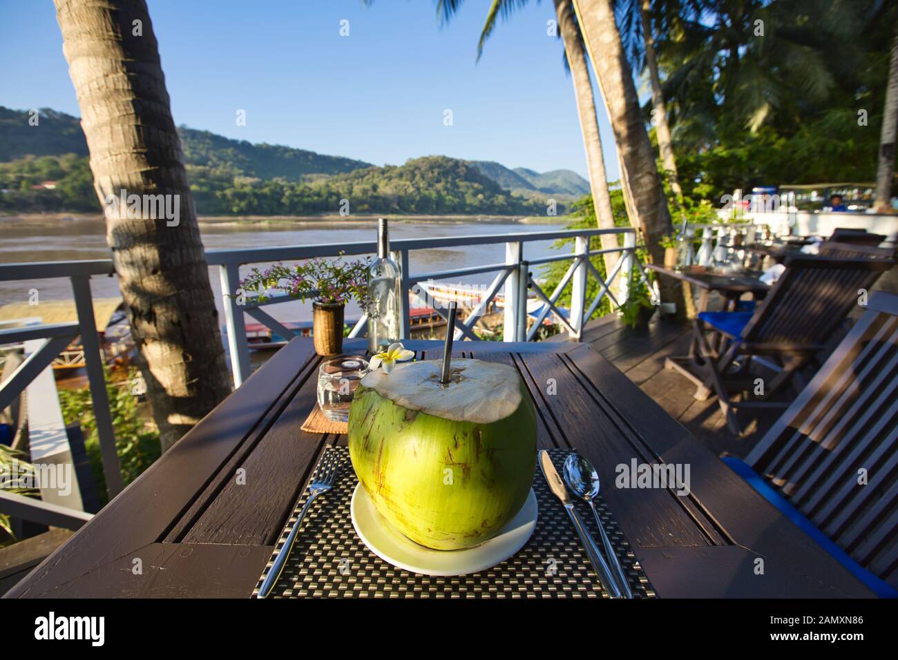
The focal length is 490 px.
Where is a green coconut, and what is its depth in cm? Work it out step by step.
Position in the image: (445, 449)
Opposite edges: (367, 375), (514, 516)
Apparent size = sqrt((514 - 367)^2 + (516 - 375)^2) = 204 px
Real size: about 17.9 cm
Distance from the camera = focal length * real size / apparent size = 490 * 17.9 / 204 = 43.0 cm
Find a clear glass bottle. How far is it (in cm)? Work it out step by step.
Position in the image: (383, 295)
Opposite edges: (379, 352), (385, 219)
Apparent size = sqrt((385 - 379)^2 + (352 - 219)^2) = 133 px
Real size: about 31.2 cm
Distance from the camera = focal length * real size / apparent size = 490 * 31.2 / 133 = 114.9 cm
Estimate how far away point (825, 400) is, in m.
1.099
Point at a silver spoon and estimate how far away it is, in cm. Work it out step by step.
Position in the image: (589, 491)
Opposite edges: (571, 453), (628, 597)
Apparent size = sqrt((628 - 571)^2 + (597 - 453)^2) = 155 px
Real size: about 19.8 cm
Distance from the camera = focal length * real size / apparent size = 490 * 19.8 / 155 = 62.6 cm
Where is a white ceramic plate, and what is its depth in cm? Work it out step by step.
Position in the image: (432, 558)
Opposite edges: (356, 532), (523, 545)
Apparent size = sqrt((523 - 356)^2 + (545 - 532)^2) = 168 px
Real size: about 16.6 cm
Distance from the camera = focal length * real size / apparent size = 490 * 16.6 / 168 = 48.4 cm
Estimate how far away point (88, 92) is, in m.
1.502
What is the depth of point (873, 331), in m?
1.061
